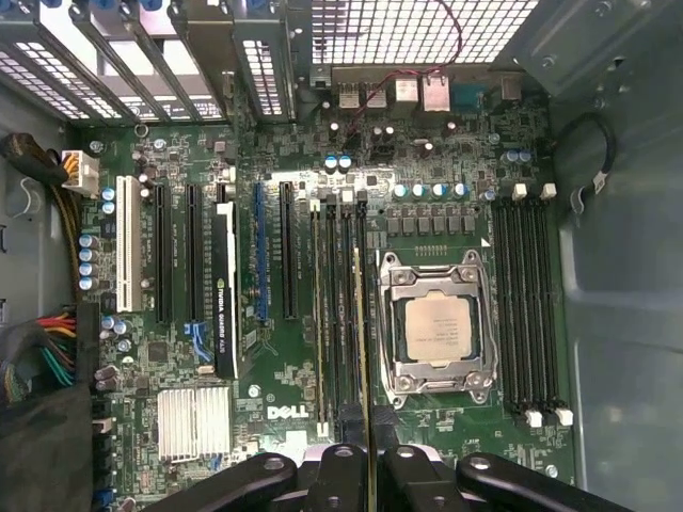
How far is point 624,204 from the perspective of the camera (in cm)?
23.5

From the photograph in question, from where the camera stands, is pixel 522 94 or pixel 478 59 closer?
pixel 478 59

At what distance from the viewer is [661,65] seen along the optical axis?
201 millimetres

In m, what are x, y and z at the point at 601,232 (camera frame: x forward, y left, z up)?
(0.256, -0.160, 0.018)

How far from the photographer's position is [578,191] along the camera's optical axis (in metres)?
0.271

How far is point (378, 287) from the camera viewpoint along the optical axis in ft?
0.912

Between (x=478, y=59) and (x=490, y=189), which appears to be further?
(x=490, y=189)

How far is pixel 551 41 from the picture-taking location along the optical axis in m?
0.220

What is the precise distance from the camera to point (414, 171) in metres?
0.290

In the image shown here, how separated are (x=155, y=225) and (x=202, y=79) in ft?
0.328

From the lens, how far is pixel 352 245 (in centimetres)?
28.0

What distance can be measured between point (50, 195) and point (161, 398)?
141 mm

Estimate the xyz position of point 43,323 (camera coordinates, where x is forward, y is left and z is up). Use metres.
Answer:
(0.226, 0.160, -0.033)

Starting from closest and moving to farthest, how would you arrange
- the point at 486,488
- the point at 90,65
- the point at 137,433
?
the point at 486,488, the point at 90,65, the point at 137,433

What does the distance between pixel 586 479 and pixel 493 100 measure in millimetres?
260

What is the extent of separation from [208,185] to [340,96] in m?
0.105

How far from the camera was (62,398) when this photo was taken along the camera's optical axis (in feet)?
0.721

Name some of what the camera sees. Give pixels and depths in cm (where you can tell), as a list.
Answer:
- processor socket (437,329): 27.6 cm
- stick (362,339)
